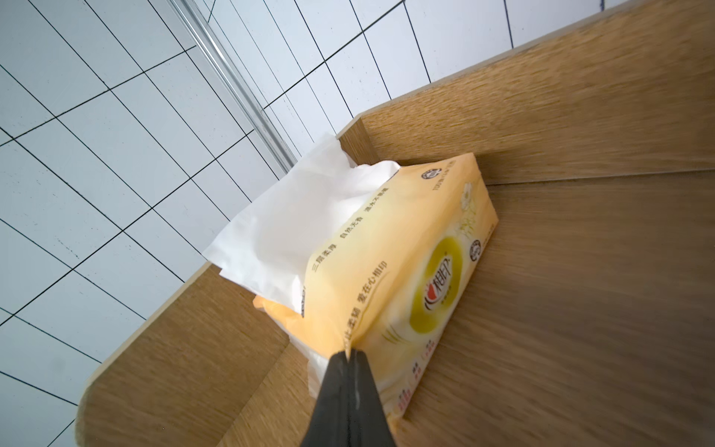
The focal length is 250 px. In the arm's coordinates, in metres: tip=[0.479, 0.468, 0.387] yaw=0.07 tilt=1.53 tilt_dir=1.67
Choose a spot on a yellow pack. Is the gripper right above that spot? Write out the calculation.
Yellow pack: at (388, 273)
Spot straight below the gripper: (351, 366)
Offset right in the image ≈ 0.024 m
Offset up in the image ≈ 0.019 m
Image right, in the arm's axes = (cos(yaw), sin(yaw)) = (cos(0.07), sin(0.07)) = (0.998, 0.070)
Image up, in the arm's axes = (-sin(yaw), cos(yaw)) = (-0.070, 0.998)
Move = offset right · image right + offset up · image up = 0.024 · (0.998, 0.070) + 0.019 · (-0.070, 0.998) = (0.023, 0.021) m
Target = tip + move = (0.479, 0.468) + (0.023, 0.021) = (0.502, 0.489) m
Distance to move = √(0.023² + 0.021²) = 0.031 m
Lined up (within 0.02 m)? 0.031 ≥ 0.02, so no
